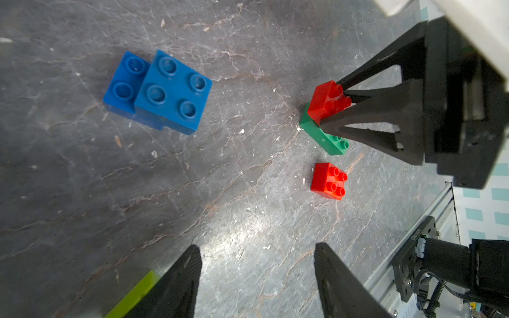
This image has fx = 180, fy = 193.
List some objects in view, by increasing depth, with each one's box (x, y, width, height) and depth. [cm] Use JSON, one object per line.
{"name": "blue toy brick", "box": [103, 51, 60, 79], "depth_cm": 9.5}
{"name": "blue toy brick", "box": [134, 50, 78, 85], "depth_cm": 9.6}
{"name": "lime green toy brick", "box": [105, 271, 55, 47], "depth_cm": 11.4}

